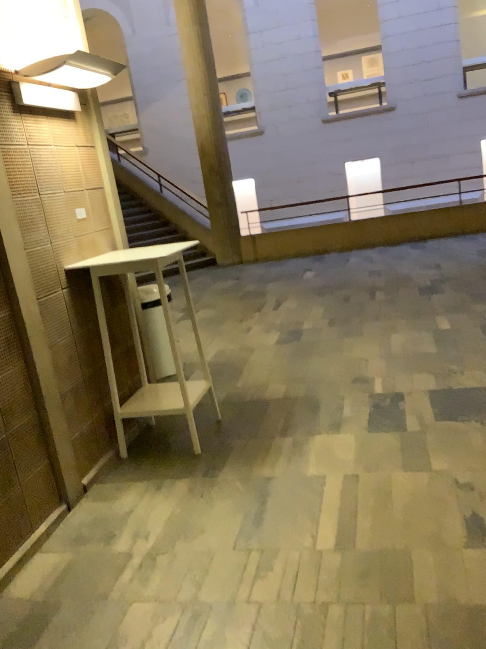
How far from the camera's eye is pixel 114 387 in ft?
11.7

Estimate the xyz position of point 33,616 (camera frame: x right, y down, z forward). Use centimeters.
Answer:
(-80, 112, 231)

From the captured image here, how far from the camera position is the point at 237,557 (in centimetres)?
246

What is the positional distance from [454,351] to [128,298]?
2456 mm

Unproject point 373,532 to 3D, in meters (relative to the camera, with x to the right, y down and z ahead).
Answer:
(0.54, 0.86, 2.46)

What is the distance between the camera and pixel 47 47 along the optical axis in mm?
3269

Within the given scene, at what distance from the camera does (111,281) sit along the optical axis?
3527mm

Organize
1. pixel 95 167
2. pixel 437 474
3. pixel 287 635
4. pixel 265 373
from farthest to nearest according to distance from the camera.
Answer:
1. pixel 265 373
2. pixel 95 167
3. pixel 437 474
4. pixel 287 635

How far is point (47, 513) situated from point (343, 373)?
232cm

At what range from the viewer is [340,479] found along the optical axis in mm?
2916

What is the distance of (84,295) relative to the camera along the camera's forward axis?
3398 millimetres

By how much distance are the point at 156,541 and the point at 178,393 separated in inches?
44.0

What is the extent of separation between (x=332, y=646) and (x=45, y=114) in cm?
279

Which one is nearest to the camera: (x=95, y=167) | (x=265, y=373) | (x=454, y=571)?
(x=454, y=571)

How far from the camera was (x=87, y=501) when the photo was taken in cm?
309

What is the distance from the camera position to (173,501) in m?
2.98

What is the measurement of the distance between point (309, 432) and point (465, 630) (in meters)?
1.68

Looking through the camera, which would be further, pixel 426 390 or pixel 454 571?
pixel 426 390

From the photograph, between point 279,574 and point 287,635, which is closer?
point 287,635

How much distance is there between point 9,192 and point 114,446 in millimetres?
1568

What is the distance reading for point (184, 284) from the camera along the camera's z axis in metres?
3.76

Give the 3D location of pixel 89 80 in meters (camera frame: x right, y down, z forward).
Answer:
(-0.80, -1.27, 3.11)

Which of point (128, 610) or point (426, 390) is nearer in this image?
point (128, 610)
